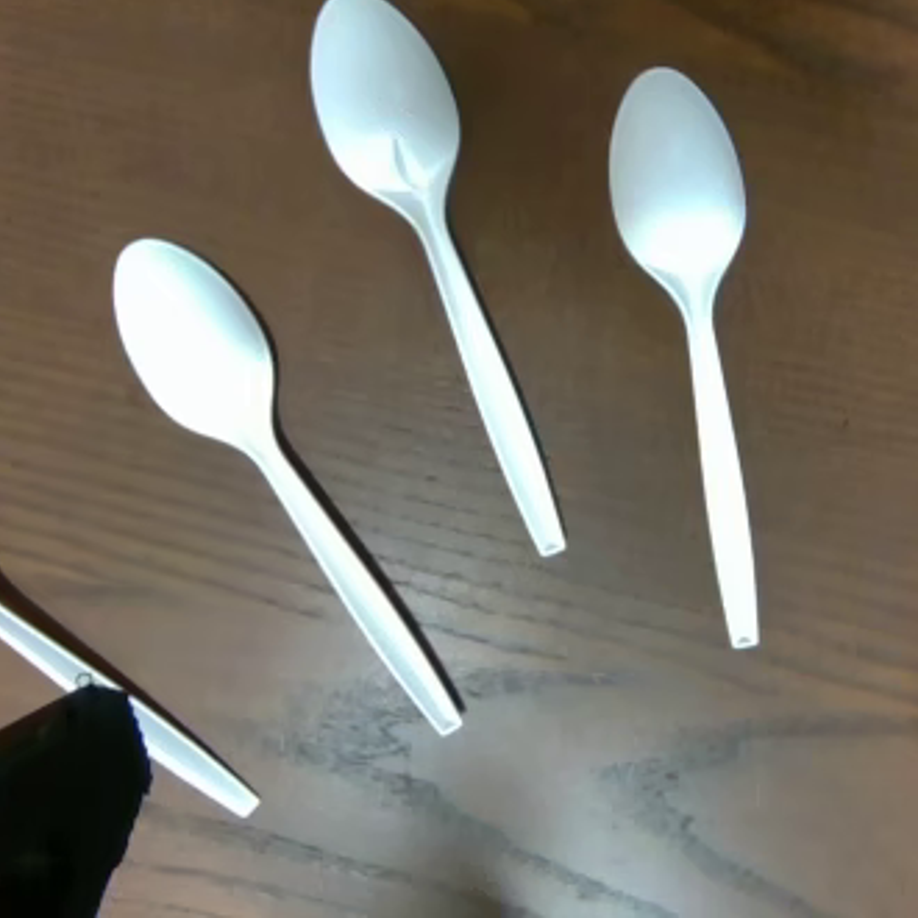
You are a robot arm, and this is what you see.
Tell me the end-effector-frame translation to the white spoon at <671, 154>.
1. 3.4 centimeters right, 2.8 centimeters down, 18.8 centimeters forward
2. 3.4 centimeters left, 2.8 centimeters down, 18.8 centimeters forward
3. 3.4 centimeters left, 2.8 centimeters up, 18.8 centimeters forward
4. 3.4 centimeters right, 2.8 centimeters up, 18.8 centimeters forward
4
